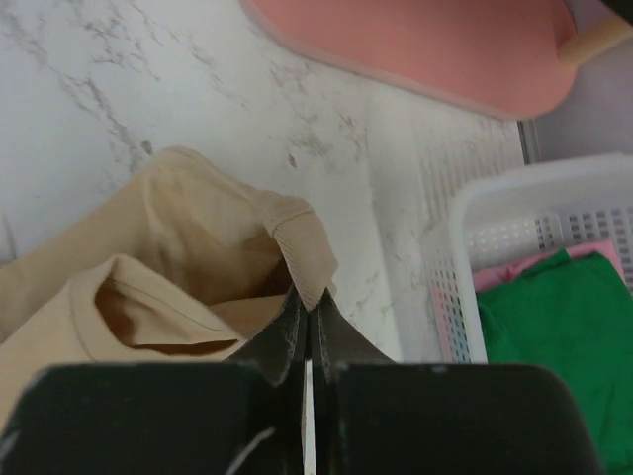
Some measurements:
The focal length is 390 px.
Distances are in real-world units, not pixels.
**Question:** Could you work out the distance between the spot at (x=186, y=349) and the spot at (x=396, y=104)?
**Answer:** 32.0 centimetres

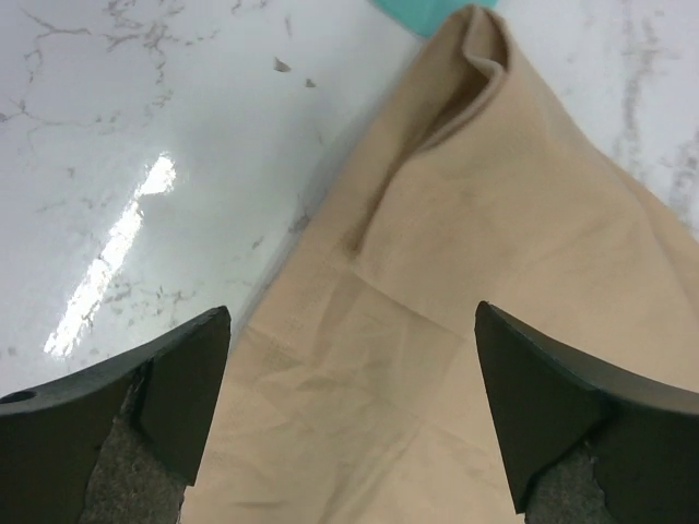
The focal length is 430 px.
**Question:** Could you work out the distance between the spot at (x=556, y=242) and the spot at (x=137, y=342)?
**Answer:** 22.0 centimetres

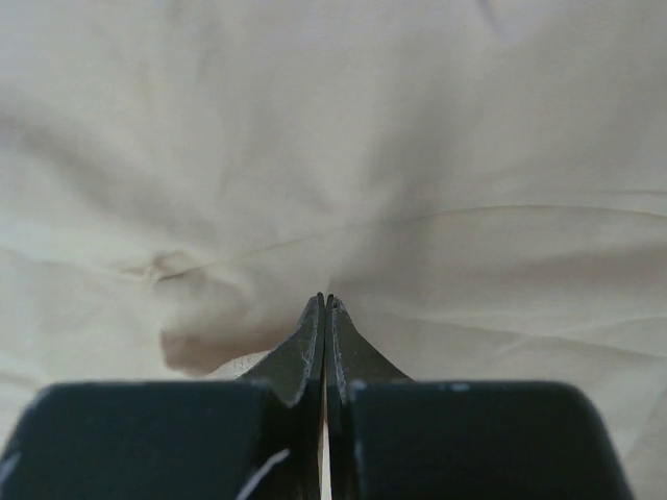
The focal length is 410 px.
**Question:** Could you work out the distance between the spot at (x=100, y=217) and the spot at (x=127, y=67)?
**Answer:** 6.2 centimetres

